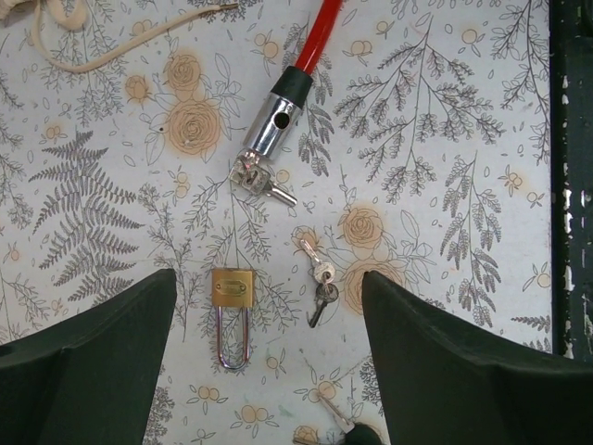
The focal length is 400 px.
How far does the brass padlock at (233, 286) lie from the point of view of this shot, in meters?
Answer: Roughly 0.273 m.
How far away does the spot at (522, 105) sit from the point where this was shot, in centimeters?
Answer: The spot at (522, 105) sits about 25.4 cm away.
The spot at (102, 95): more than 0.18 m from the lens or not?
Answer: Yes
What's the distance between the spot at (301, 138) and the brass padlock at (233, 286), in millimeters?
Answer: It comes to 113 mm.
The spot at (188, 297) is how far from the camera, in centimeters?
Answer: Depth: 29.2 cm.
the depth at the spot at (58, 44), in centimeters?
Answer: Around 30.8 cm.
